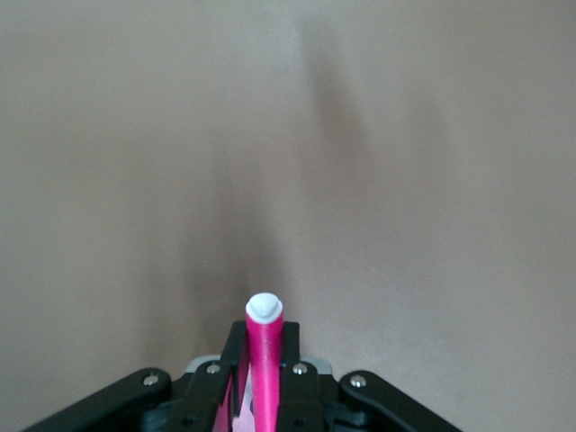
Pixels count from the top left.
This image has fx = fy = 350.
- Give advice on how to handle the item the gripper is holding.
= Keep a gentle but steady grip on its barrel so it doesn't slip or get crushed.
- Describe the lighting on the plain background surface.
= Dim and uneven, with soft shadows
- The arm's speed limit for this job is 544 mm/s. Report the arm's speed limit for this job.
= The arm's speed limit is 544 mm/s.
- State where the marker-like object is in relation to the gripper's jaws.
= Between the jaws
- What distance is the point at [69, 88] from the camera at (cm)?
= 37.6
